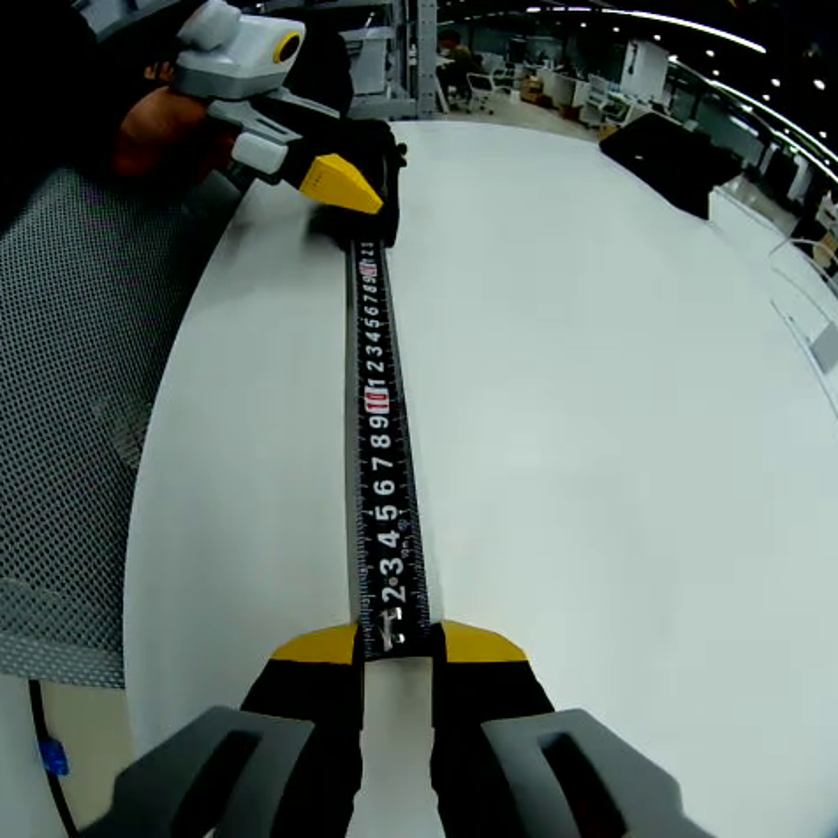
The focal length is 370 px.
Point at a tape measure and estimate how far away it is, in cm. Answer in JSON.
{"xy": [389, 543], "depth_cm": 12.2}
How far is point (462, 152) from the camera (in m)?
0.327
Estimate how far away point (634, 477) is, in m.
0.154
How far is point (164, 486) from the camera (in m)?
0.154
